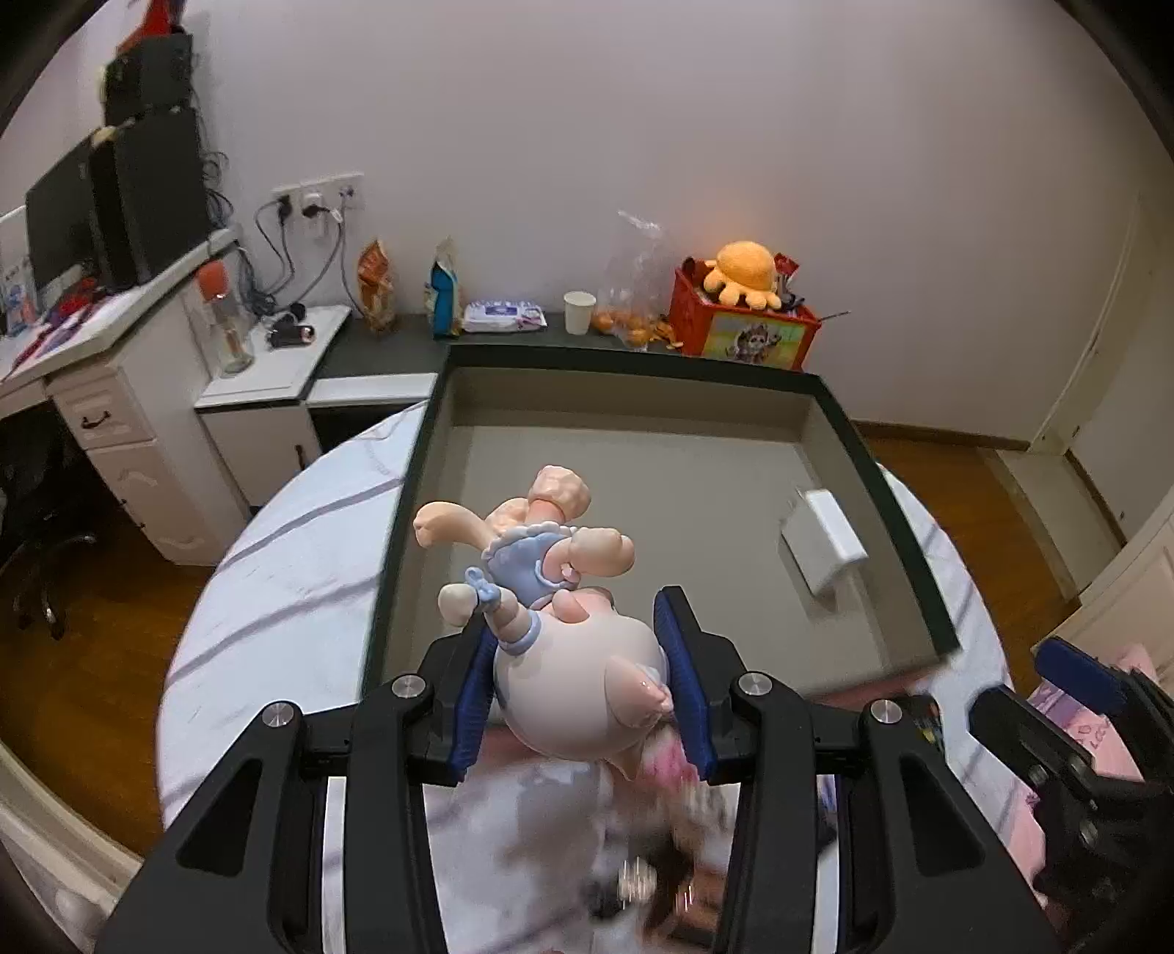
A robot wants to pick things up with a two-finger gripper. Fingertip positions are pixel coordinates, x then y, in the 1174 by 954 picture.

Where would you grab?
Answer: [[774, 517], [847, 595]]

